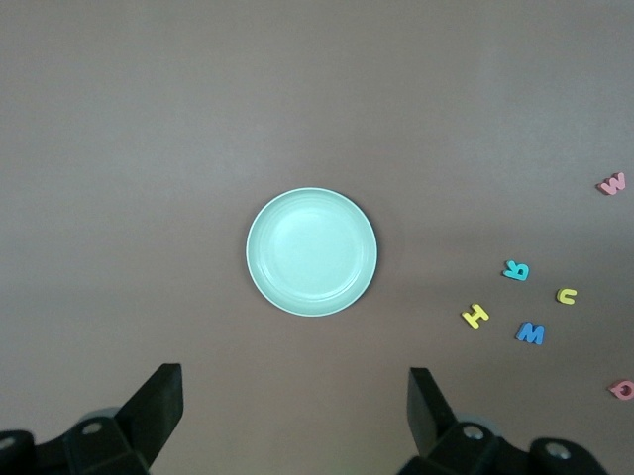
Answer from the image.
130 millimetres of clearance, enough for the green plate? No.
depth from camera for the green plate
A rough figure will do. Roughly 603 millimetres.
